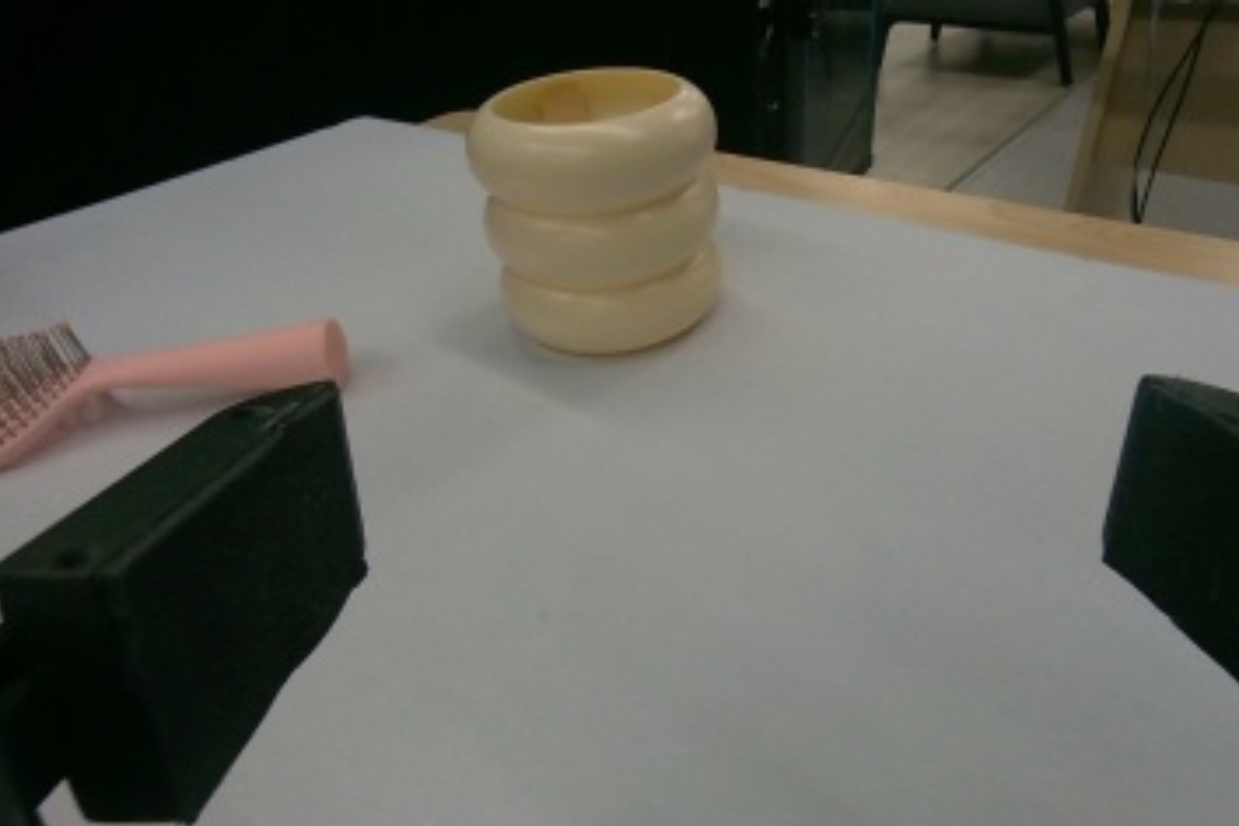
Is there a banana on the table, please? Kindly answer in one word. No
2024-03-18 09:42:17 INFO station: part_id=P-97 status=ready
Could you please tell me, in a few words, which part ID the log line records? The part ID is P-97.
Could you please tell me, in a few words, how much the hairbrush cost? Sorry, the photo can't show that.
Give the depth of the cream ringed cup at (x=603, y=208) relative to the camera. Answer in centimeters. 29.2cm
More than 23cm wide: is that true of the cream ringed cup at (x=603, y=208)? Reply YES or NO. NO
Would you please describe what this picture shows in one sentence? A cream-coloured, ringed container stands on a pale-covered table near a pink hairbrush, with two dark gripper jaws in the foreground and part of a room behind.
